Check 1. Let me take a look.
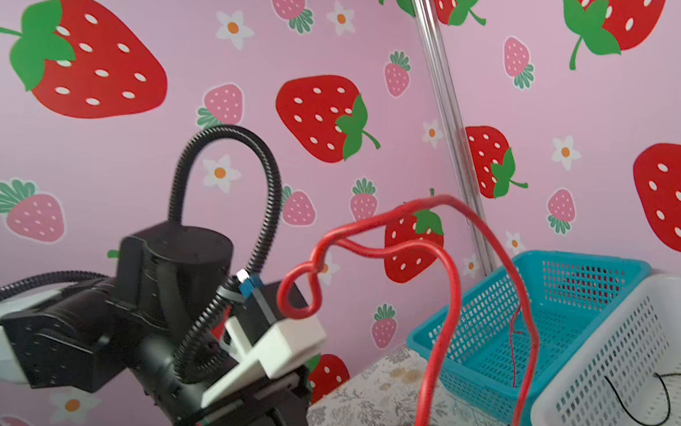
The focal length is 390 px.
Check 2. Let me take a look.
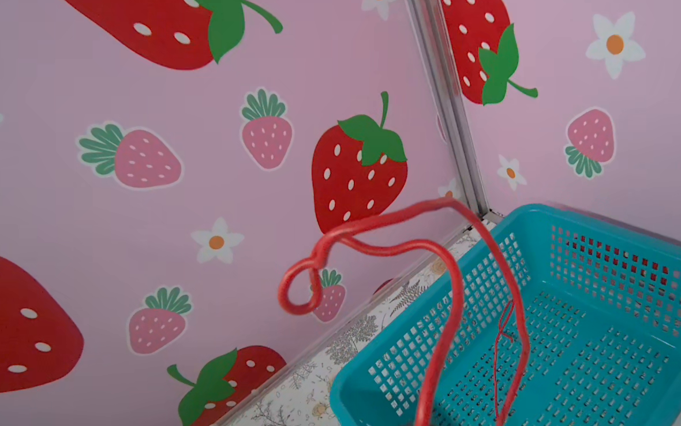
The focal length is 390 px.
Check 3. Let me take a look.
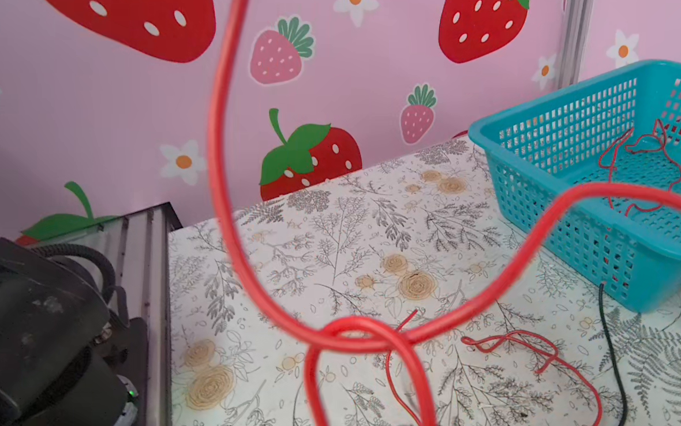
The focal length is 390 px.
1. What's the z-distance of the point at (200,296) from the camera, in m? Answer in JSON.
{"value_m": 0.445}
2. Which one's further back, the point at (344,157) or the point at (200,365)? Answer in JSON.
{"value": "point at (344,157)"}
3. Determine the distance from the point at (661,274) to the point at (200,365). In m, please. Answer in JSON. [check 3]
{"value_m": 0.392}
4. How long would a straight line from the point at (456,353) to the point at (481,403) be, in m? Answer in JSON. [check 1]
{"value_m": 0.132}
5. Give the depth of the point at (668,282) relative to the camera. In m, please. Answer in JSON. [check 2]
{"value_m": 0.345}
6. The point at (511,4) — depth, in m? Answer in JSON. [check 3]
{"value_m": 0.611}
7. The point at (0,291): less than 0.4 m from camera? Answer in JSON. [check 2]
{"value": false}
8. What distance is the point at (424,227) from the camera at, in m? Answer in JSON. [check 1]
{"value_m": 0.914}
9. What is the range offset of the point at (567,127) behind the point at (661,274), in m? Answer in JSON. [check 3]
{"value_m": 0.205}
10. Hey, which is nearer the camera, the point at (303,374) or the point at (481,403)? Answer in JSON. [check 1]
{"value": "point at (303,374)"}
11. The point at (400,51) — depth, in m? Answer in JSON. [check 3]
{"value_m": 0.596}
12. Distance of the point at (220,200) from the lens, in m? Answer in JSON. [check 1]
{"value_m": 0.759}
